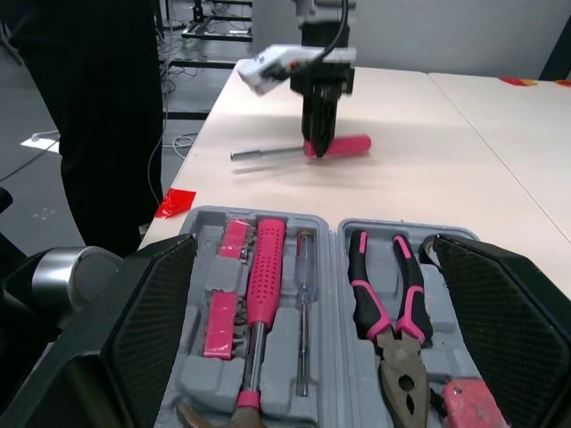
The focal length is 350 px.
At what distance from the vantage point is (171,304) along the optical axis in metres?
0.081

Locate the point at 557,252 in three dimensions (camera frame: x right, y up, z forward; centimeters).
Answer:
(24.5, -3.4, 30.9)

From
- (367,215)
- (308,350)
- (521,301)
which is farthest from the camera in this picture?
(367,215)

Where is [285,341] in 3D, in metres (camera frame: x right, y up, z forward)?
(0.000, -0.079, 0.214)

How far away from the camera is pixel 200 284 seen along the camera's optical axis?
251mm

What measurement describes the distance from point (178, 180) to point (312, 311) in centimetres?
21.2

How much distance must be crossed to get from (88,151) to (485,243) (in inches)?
36.30

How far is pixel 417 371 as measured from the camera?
0.198 metres

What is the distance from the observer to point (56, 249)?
0.361 m

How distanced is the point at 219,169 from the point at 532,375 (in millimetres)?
351

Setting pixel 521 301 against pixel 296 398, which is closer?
pixel 521 301

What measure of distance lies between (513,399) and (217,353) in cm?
16.6

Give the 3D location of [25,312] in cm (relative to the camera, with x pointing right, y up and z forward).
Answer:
(-22.9, -8.5, 30.0)

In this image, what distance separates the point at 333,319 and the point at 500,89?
65.5cm

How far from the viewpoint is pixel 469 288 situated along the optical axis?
0.275 feet

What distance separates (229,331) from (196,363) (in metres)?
0.026

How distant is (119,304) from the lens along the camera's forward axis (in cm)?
6.3

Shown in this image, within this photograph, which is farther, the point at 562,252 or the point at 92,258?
the point at 92,258

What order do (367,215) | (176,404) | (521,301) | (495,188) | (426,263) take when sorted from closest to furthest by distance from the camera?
(521,301)
(176,404)
(426,263)
(367,215)
(495,188)

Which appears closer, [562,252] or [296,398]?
[296,398]

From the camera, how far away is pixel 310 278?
25.7 cm

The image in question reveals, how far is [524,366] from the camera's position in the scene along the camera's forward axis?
64 mm

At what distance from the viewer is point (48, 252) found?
356 millimetres
